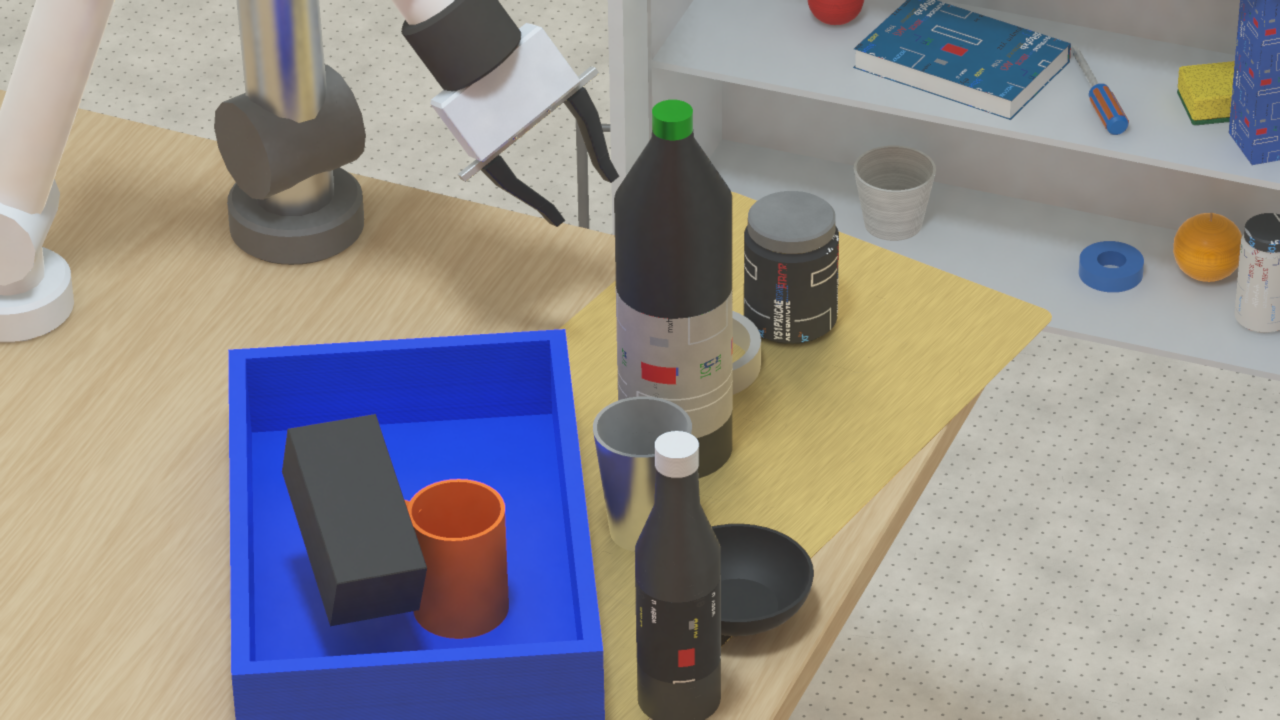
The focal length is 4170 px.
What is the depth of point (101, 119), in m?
3.604
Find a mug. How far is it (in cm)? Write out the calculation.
Position in the image: (461, 558)
Opposite edges: (453, 479), (464, 638)
Size in the image = √((464 - 453)² + (638 - 479)²) = 159 px
Physical size ≈ 11.6 cm
Depth = focal length × physical size / size in the image = 4170 × 11.6 / 159 = 304.2 cm
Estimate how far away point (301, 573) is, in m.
3.106
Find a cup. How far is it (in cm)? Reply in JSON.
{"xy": [632, 459], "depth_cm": 305.8}
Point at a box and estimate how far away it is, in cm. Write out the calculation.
Position in the image: (353, 520)
Opposite edges: (324, 423), (384, 616)
Size in the image = √((384 - 324)² + (616 - 423)²) = 202 px
Physical size ≈ 14.8 cm
Depth = focal length × physical size / size in the image = 4170 × 14.8 / 202 = 305.5 cm
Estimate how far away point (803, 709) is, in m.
4.013
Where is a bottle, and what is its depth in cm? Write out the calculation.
Position in the image: (678, 592)
Opposite edges: (635, 575), (720, 575)
Size in the image = 720 - 635 = 85 px
Physical size ≈ 5.9 cm
Depth = focal length × physical size / size in the image = 4170 × 5.9 / 85 = 289.4 cm
